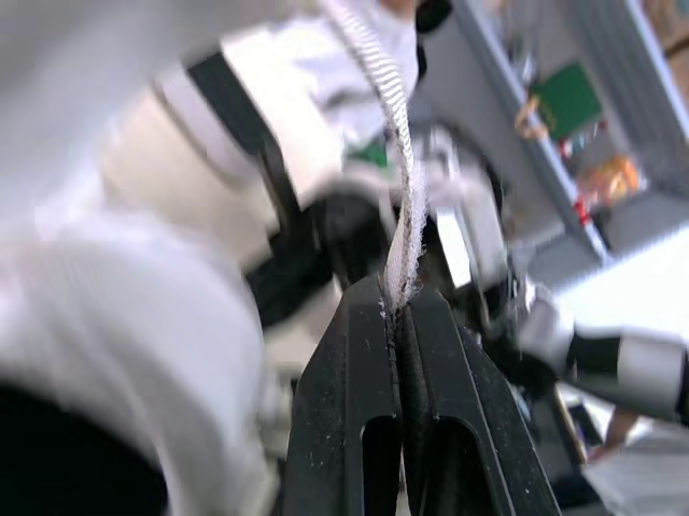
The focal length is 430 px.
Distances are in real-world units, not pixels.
Operator: Straight-line distance, the spot at <492, 370> to the spot at <526, 325>? Tell me briefly.
Robot: approx 29.7 centimetres
Operator: quick q: the spot at <526, 325> farther from cam than the spot at <138, 157>? Reply YES or NO.
Robot: YES.
Operator: Given the spot at <374, 284> and the spot at <297, 289>, return the one closer to the camera. Answer in a sentence.
Robot: That's the spot at <374, 284>.
Operator: Pick the farther one: the spot at <586, 374> or the spot at <395, 26>. Answer in a sentence.
Robot: The spot at <395, 26> lies farther out.
Operator: How far into the scene is the spot at <492, 370>, counting from the camera? Answer in a sentence.
Robot: It's roughly 6.7 centimetres from the lens.
Operator: Measure the spot at <297, 289> to the spot at <586, 374>, straight line. Tell me briefly.
Robot: Looks like 26.3 centimetres.
Operator: What is the direct line distance between the spot at <138, 157> and the spot at <395, 26>? Answer in a sentence.
Robot: I get 92.1 centimetres.
